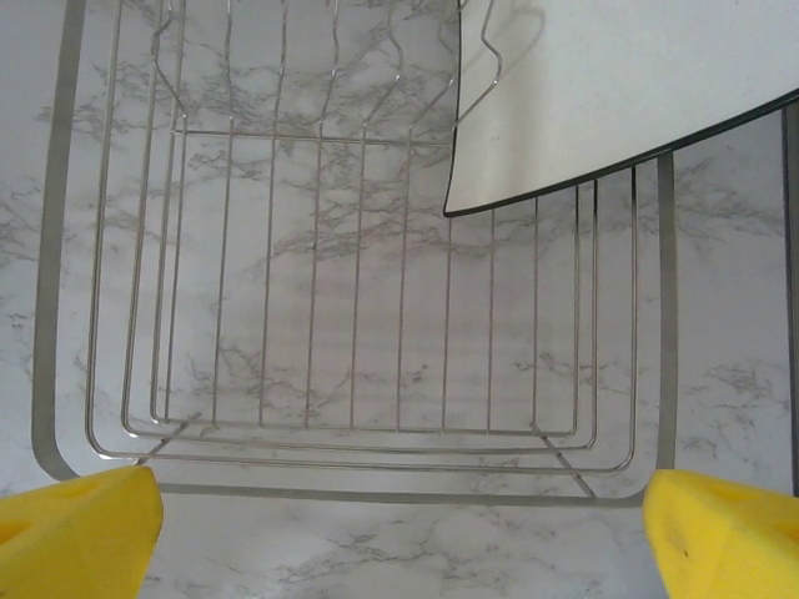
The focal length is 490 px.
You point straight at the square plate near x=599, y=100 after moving 0.093m to the right and 0.063m up.
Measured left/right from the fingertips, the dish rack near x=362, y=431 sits 0.028m to the left.
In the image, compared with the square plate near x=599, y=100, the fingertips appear lower.
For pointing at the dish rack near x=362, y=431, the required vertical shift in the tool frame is down.
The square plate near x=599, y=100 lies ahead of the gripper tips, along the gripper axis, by 0.182m.
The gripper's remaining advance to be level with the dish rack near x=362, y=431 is 0.206m.
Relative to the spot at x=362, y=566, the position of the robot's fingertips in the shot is higher.
